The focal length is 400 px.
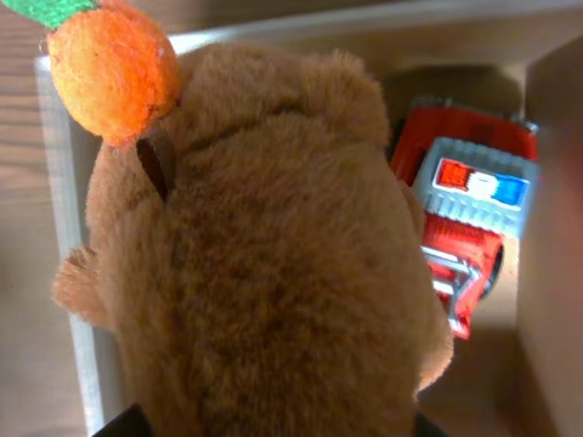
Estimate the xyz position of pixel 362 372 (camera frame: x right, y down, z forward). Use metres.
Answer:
(0.012, 0.027, 0.069)

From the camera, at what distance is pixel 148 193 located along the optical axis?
74mm

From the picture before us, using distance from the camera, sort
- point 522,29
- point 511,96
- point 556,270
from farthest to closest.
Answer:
point 511,96 > point 556,270 > point 522,29

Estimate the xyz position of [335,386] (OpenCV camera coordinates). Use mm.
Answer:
(7, 26, 62)

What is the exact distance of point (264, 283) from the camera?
67mm

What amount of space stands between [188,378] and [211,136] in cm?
4.3

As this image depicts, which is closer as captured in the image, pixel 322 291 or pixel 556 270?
pixel 322 291

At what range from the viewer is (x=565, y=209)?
0.507ft

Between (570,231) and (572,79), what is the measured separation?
0.056 meters

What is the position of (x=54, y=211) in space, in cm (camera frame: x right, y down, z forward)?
(-16.1, -0.4, 25.8)

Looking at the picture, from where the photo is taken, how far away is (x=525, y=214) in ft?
0.449

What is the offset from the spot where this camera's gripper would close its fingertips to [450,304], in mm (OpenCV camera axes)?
(64, -2, 57)

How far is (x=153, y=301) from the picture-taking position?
0.068 meters

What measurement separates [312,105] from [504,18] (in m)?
0.078

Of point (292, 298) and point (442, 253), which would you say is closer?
point (292, 298)

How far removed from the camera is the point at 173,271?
0.068 m

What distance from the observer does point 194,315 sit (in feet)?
0.216

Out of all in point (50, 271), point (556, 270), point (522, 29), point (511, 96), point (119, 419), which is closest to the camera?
point (119, 419)

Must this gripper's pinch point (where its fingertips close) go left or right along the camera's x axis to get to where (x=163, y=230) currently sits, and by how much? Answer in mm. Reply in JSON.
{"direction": "left", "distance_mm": 19}

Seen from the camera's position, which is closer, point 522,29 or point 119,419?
point 119,419

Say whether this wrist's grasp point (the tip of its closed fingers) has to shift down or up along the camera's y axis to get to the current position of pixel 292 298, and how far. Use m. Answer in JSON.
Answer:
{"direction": "up", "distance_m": 0.021}

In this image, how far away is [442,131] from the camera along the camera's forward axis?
6.11 inches

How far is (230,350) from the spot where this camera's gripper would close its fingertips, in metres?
0.035

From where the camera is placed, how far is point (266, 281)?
67 mm

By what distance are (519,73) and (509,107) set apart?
0.016 m

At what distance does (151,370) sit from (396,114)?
177mm

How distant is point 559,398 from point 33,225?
0.312 m
